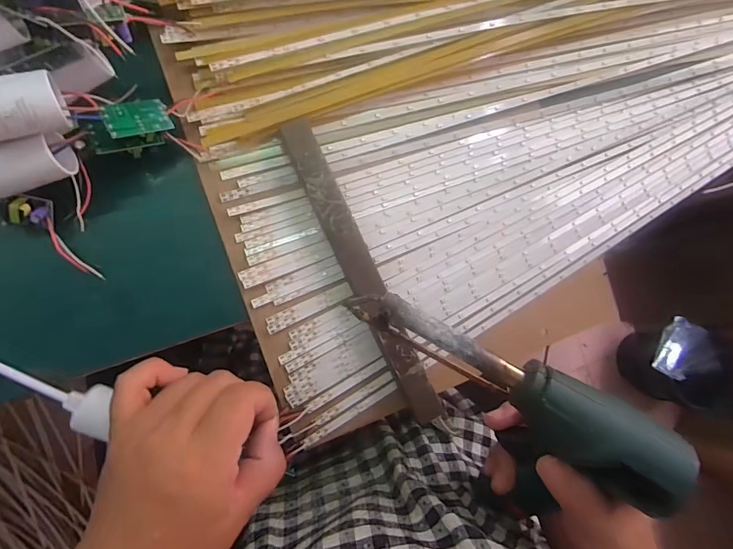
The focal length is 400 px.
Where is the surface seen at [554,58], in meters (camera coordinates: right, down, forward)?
(0.149, -0.171, 0.320)

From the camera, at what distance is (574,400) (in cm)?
19.9

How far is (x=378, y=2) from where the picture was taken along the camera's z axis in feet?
0.931

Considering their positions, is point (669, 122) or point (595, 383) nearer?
point (669, 122)

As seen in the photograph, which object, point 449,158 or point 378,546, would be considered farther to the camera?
point 449,158

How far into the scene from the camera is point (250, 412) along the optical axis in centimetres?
21.0

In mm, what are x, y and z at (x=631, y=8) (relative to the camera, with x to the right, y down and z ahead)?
(212, -213, 324)

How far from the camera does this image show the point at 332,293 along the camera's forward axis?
10.96 inches

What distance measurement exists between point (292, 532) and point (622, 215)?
33.5 cm

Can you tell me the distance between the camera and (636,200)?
328 mm

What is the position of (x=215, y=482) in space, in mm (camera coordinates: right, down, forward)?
(-73, 101, 196)

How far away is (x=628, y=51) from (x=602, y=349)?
0.948m

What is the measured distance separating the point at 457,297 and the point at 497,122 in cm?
13.9

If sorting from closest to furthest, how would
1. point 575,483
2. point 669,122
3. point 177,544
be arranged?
point 177,544
point 575,483
point 669,122

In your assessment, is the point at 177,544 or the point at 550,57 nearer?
the point at 177,544

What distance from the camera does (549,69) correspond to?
0.319 m

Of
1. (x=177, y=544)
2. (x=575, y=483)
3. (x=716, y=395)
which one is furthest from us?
(x=716, y=395)

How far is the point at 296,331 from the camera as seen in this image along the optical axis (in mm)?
273

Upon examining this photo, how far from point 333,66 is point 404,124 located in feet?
0.208

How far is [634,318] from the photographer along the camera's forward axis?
1175mm

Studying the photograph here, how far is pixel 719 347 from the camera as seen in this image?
96.9 cm

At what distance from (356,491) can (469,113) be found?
286 millimetres
